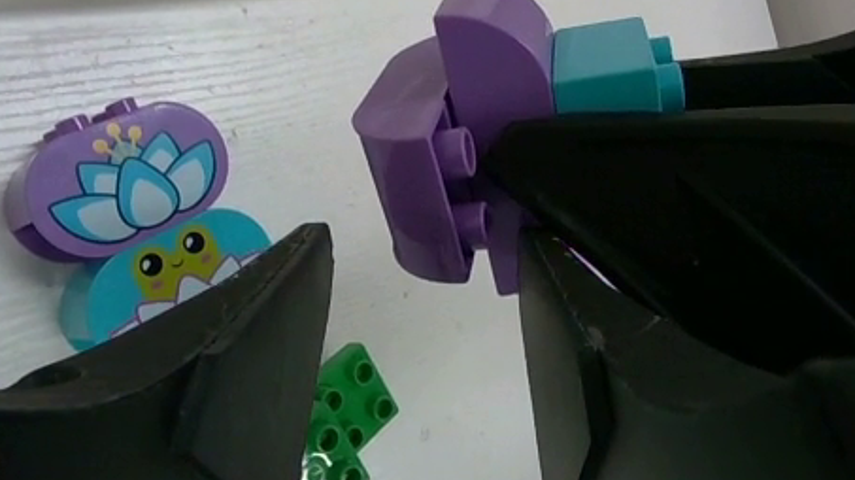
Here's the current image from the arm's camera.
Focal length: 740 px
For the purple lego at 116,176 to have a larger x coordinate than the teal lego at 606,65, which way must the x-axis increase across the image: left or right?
left
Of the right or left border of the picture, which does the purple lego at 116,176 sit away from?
right
